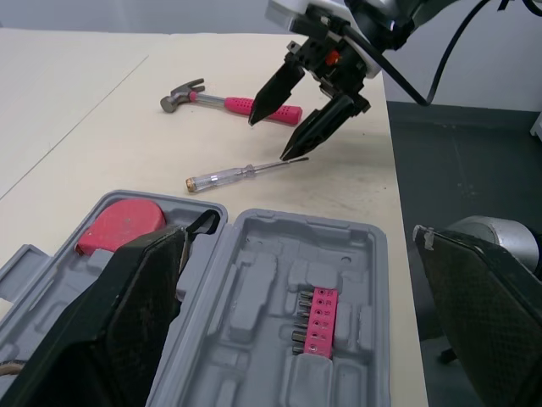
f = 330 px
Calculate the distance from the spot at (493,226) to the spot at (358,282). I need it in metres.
0.188 metres
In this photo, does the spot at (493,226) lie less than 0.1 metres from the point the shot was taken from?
No
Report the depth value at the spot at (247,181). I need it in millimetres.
331 millimetres
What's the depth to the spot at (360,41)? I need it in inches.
9.3 inches
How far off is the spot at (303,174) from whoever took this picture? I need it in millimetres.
336 millimetres
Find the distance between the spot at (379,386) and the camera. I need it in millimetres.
186 millimetres
